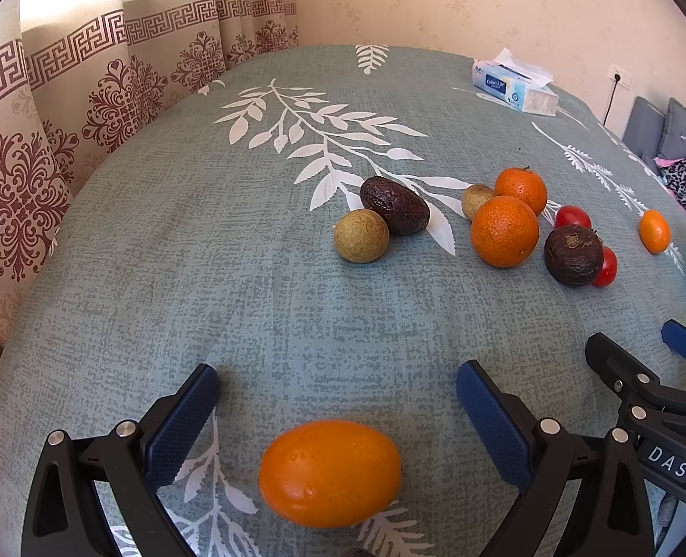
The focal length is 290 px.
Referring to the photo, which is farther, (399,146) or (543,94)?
(543,94)

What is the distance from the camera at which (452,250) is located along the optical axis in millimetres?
155

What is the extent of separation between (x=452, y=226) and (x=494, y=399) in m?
0.114

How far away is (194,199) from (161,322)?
95 mm

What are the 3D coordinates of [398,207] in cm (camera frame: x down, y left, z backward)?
(-3.5, -2.7, -13.9)

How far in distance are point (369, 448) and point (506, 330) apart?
0.087 metres

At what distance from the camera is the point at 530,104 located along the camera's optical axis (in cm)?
30.2

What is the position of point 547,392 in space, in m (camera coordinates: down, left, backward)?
(0.051, -0.093, -0.101)

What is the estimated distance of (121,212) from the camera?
0.159 metres

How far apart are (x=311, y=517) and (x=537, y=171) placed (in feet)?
0.973

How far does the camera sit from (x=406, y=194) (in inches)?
5.52

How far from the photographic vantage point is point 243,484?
0.084m

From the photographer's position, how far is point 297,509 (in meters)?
0.061

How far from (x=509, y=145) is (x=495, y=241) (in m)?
0.188

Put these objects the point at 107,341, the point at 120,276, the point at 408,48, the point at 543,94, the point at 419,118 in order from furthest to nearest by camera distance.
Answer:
the point at 408,48 > the point at 543,94 > the point at 419,118 > the point at 120,276 > the point at 107,341

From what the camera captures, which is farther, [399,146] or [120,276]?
[399,146]

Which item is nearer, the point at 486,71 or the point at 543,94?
the point at 543,94

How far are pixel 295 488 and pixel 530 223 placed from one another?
0.496 ft

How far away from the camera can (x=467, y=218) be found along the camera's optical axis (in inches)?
6.62

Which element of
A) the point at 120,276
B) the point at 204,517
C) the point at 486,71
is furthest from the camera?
the point at 486,71

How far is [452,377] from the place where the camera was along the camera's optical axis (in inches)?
4.28

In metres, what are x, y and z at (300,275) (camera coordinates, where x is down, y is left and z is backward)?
(-0.001, 0.021, -0.141)

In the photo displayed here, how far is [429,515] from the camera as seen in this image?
0.077 meters
